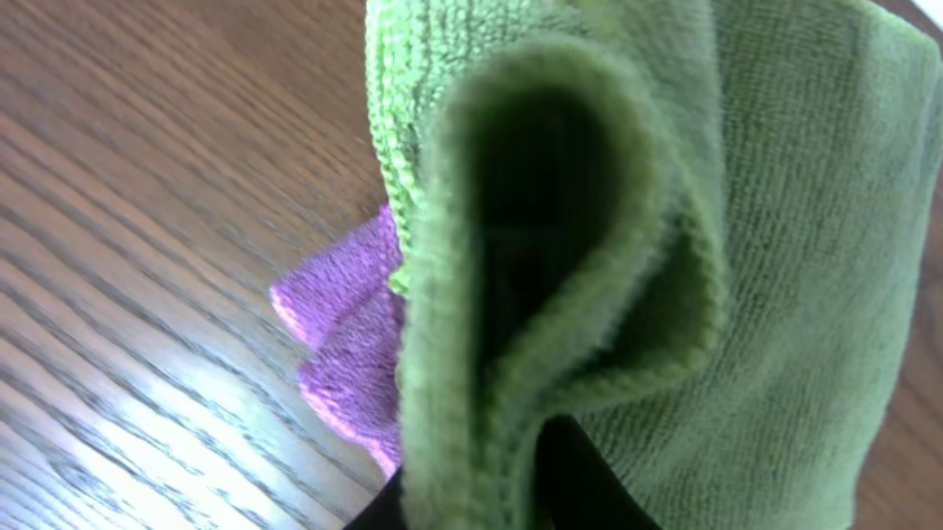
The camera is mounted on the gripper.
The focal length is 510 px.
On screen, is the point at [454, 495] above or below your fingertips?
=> below
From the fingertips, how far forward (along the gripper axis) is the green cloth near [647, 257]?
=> 0.011 m
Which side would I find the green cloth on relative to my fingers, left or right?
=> right
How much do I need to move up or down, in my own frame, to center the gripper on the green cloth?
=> up by 0.031 m
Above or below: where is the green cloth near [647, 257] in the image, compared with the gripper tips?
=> above
